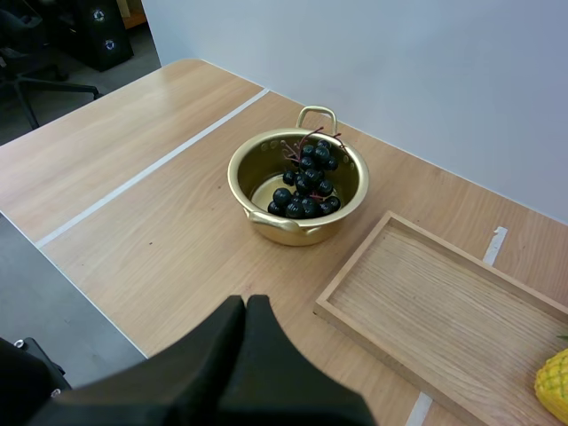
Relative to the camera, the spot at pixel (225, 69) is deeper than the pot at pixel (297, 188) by 10.0 inches.
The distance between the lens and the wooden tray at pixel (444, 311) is 14.3 inches.
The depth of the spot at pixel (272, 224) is 13.3 inches.
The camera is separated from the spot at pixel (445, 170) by 20.2 inches.
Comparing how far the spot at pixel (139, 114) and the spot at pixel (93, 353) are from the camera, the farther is the spot at pixel (93, 353).
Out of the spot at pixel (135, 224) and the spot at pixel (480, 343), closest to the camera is the spot at pixel (480, 343).
